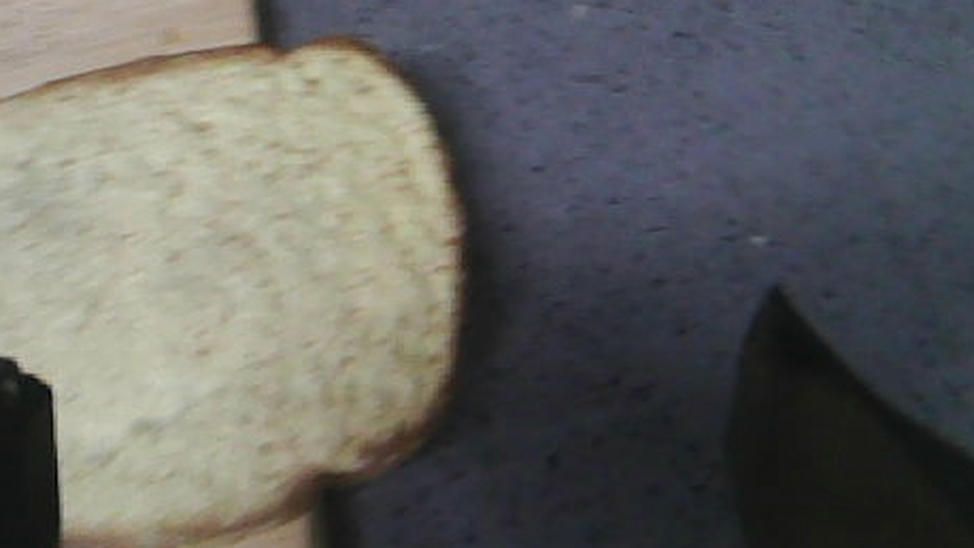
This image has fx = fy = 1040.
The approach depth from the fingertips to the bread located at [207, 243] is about 12.6 centimeters.
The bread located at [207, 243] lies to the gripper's left.
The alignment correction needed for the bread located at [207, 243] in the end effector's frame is 4.1 centimeters left and 4.0 centimeters down.
